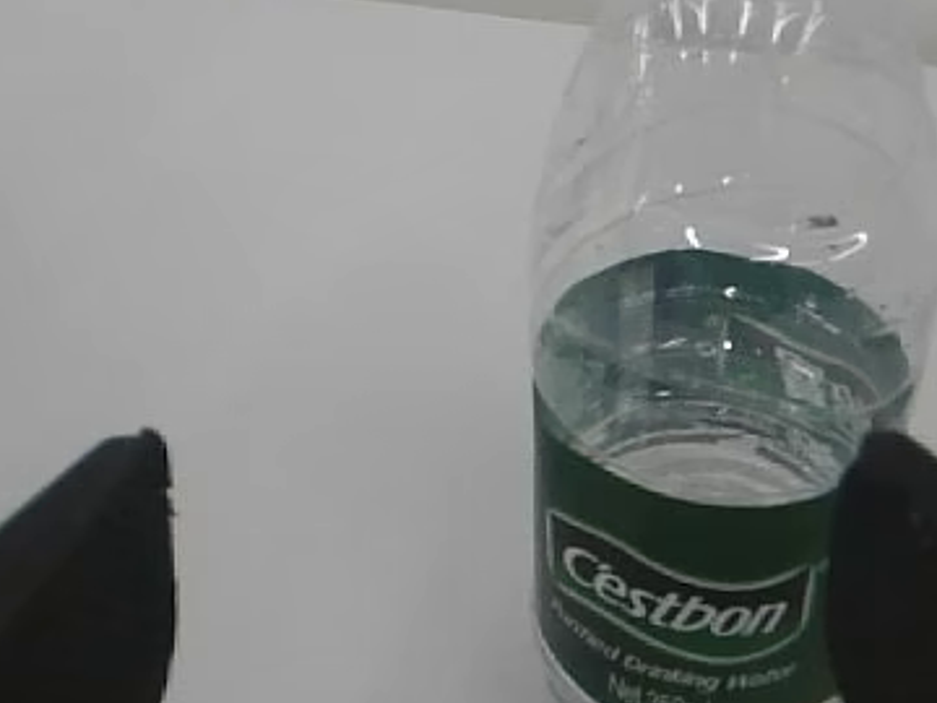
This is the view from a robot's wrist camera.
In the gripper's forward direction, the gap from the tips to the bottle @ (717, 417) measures 4.6 centimeters.
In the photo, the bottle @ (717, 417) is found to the right of the gripper.
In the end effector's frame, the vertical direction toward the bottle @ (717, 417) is down.
